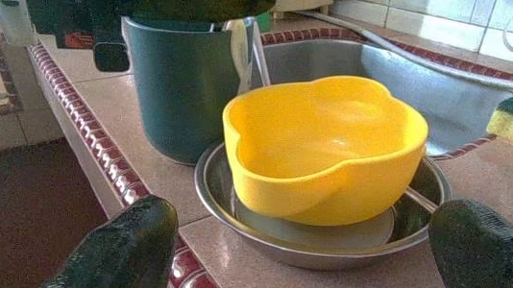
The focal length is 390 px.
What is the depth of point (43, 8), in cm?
17.6
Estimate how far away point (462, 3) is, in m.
0.581
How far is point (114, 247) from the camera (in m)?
0.068
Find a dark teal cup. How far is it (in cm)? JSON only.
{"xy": [185, 73], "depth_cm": 23.3}
